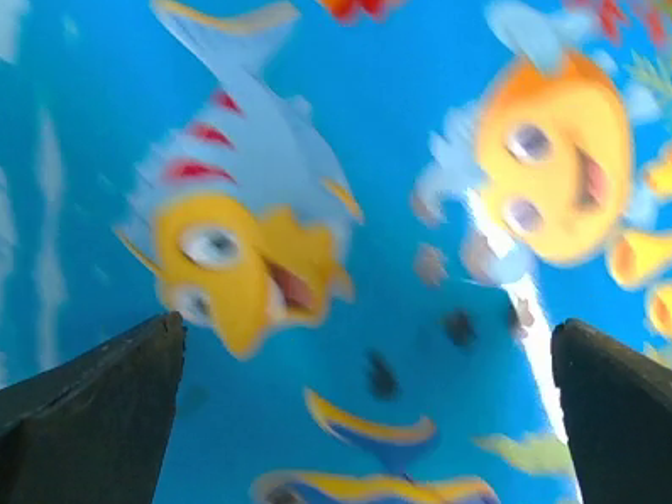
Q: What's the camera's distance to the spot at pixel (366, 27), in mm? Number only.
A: 150
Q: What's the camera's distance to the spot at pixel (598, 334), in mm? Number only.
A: 129
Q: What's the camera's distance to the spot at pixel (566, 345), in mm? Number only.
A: 138
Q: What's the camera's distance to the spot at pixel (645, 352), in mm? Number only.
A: 165
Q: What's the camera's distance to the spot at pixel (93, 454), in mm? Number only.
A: 105
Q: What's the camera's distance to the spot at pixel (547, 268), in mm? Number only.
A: 161
